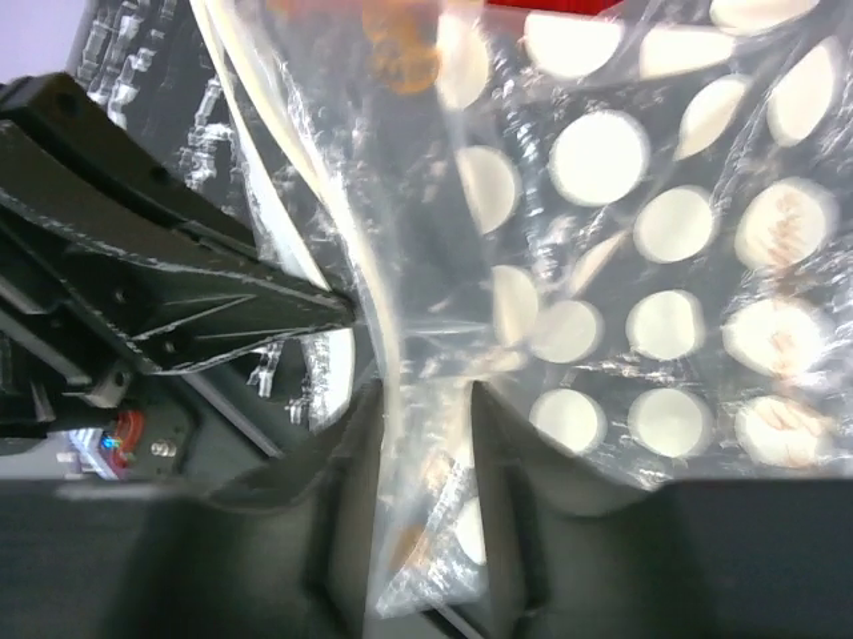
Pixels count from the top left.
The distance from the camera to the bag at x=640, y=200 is 9.9 inches.
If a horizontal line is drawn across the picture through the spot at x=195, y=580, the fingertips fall above it.
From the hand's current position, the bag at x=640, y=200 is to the right.
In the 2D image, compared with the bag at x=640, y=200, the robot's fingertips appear lower.
